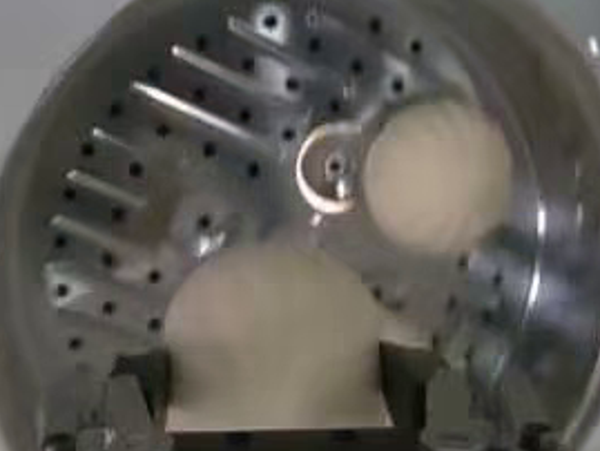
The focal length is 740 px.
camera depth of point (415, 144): 35.8 cm
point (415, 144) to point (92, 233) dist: 16.3 cm
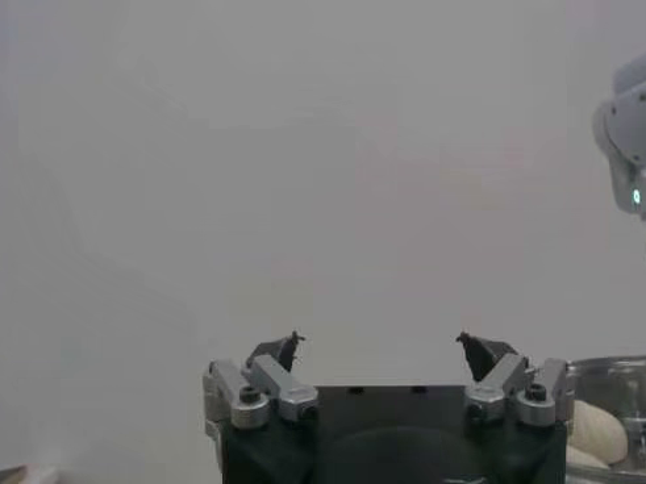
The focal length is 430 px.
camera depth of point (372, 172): 65.5 cm
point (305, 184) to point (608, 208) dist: 48.1 cm
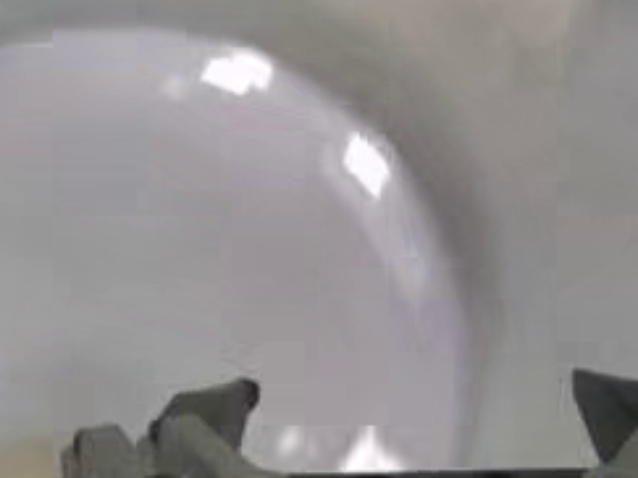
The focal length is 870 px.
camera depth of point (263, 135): 41.3 cm
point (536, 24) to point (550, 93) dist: 20.7 cm
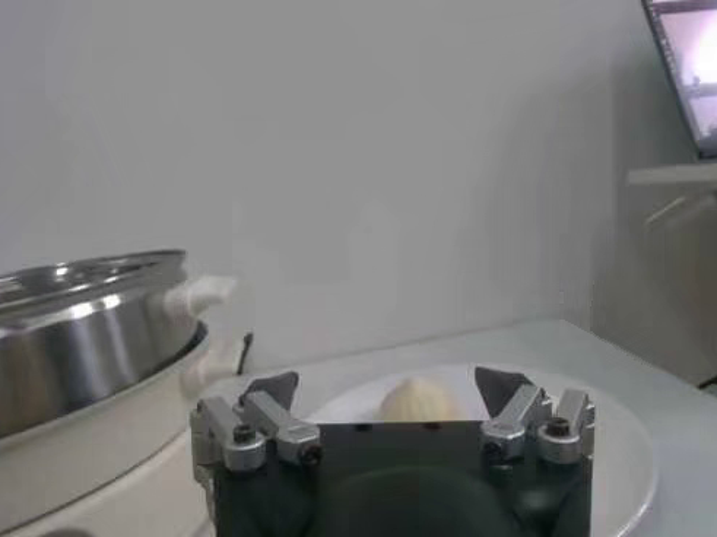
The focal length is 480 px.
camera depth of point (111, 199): 66.0 cm
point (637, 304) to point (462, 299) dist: 32.8 cm
